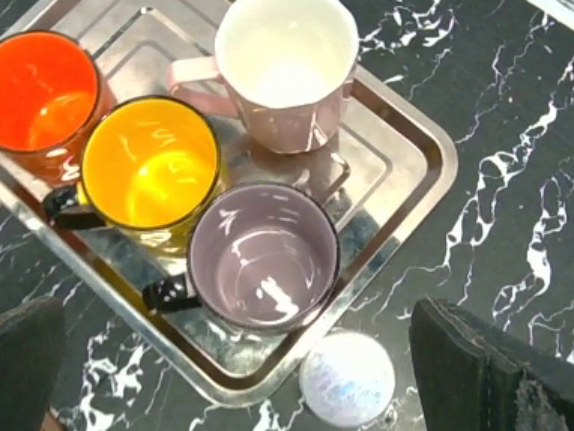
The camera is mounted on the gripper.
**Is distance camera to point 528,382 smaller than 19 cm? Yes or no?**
yes

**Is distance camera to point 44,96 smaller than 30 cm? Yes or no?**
no

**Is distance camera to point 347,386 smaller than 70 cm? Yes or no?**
yes

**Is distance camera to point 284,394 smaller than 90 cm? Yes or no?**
yes

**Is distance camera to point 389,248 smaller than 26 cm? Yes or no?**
no

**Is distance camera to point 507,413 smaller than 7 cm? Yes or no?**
no

